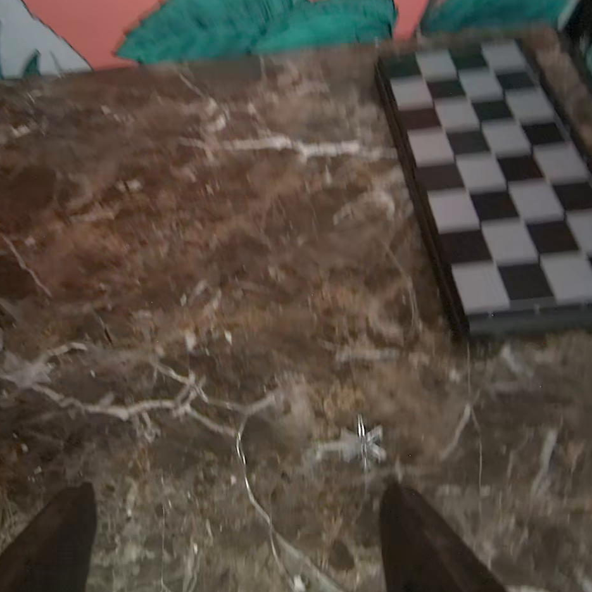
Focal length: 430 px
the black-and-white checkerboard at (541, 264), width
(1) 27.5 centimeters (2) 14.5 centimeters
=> (2)
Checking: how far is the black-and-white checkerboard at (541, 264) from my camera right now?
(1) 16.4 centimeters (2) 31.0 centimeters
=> (2)
